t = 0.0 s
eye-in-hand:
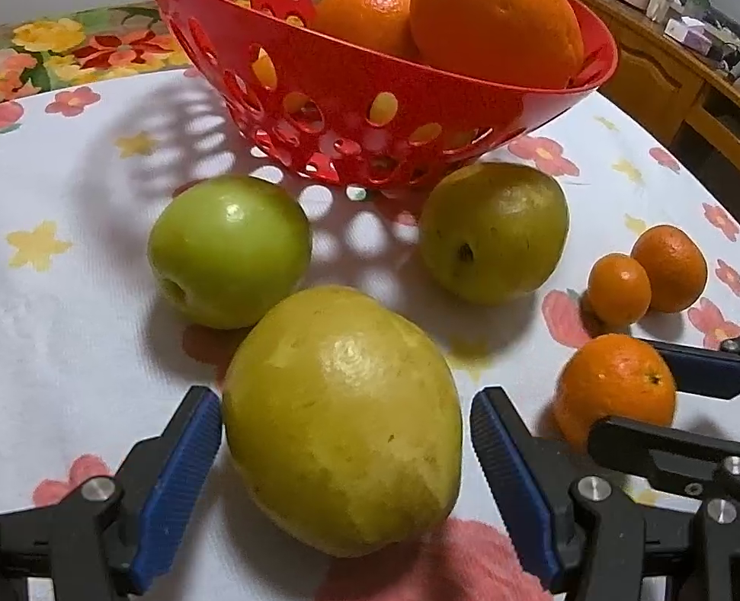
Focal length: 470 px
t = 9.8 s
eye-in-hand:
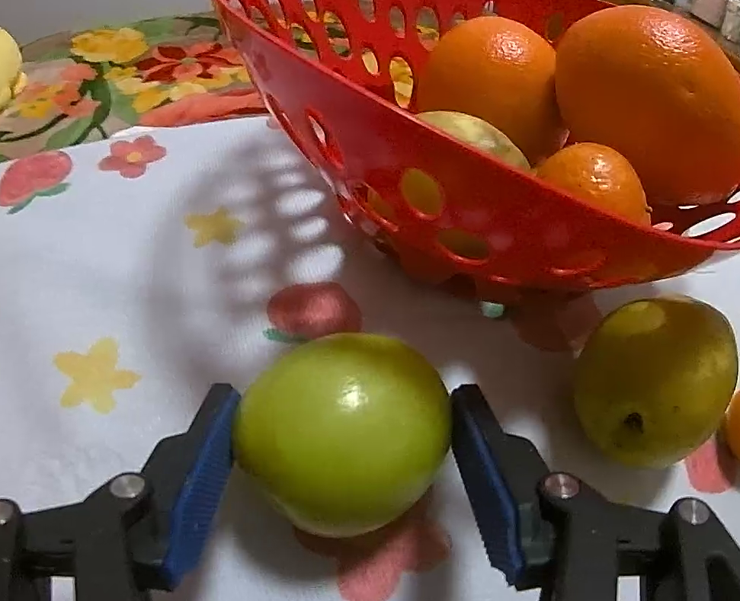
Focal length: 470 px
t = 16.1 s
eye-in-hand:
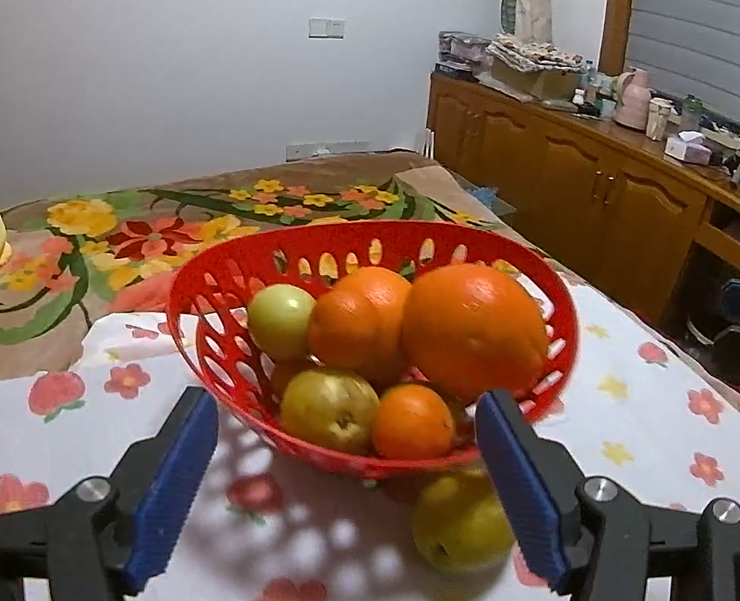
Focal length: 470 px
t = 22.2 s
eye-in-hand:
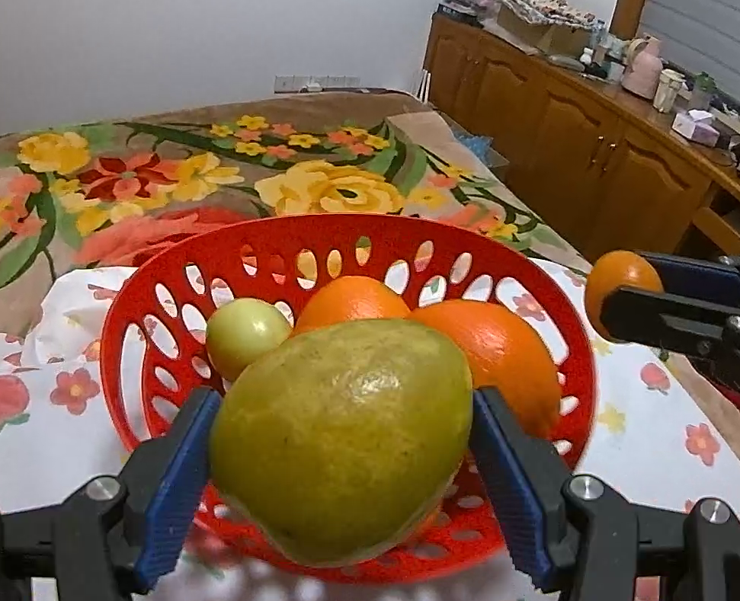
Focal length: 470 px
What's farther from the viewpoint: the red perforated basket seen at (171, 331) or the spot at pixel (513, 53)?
the spot at pixel (513, 53)
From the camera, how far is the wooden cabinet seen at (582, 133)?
around 140.9 centimetres
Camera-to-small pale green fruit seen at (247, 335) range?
around 23.4 centimetres
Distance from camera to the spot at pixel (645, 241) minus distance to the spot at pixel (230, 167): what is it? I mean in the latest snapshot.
around 27.6 centimetres
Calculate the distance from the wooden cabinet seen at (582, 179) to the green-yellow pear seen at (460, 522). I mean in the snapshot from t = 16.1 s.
around 158.3 centimetres
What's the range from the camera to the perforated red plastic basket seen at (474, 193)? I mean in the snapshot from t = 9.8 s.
around 9.0 centimetres
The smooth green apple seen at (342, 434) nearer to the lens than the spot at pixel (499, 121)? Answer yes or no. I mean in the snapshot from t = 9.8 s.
yes
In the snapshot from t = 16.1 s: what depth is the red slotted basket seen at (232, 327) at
around 30.1 centimetres
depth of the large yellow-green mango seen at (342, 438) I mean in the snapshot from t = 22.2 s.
around 8.7 centimetres
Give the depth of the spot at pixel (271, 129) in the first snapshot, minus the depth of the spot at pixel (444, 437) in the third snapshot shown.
-4.8 centimetres
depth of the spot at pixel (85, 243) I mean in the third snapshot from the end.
around 17.3 centimetres
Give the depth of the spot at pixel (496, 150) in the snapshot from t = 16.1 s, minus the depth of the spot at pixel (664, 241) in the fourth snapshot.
66.9 centimetres
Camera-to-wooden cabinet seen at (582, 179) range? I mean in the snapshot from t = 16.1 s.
around 151.0 centimetres
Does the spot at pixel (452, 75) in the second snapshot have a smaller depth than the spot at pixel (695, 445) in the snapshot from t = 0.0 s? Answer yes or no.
no
